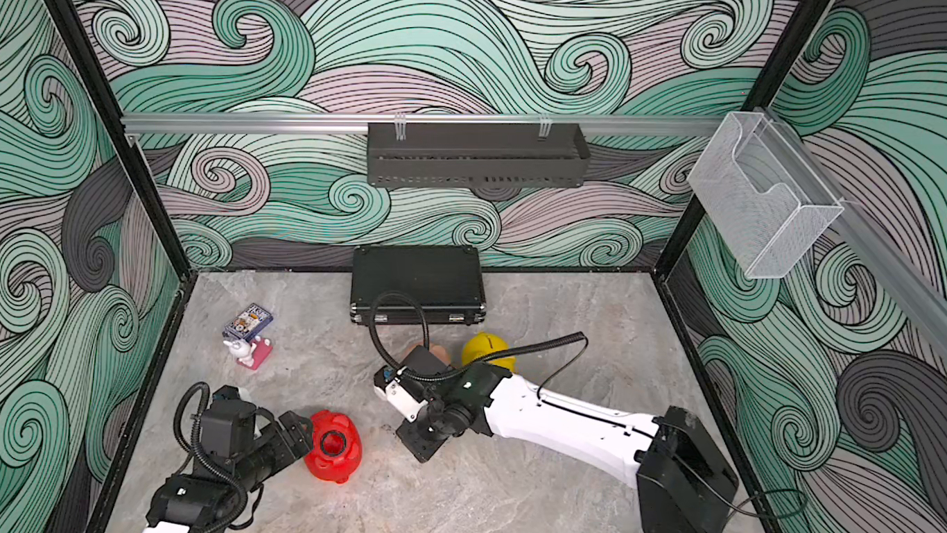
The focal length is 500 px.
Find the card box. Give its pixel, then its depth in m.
(254, 318), 1.122 m
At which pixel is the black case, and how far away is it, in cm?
(413, 284), 114.5 cm
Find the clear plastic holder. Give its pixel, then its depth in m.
(760, 196), 0.806 m
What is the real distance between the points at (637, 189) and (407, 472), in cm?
78.7
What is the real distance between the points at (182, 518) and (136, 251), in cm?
71.7
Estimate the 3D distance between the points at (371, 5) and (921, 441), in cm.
101.1
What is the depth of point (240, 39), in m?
0.871
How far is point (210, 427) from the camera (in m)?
0.598
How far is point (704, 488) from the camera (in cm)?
49.0
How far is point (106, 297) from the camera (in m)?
0.963
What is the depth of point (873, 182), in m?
0.727
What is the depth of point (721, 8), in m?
0.830
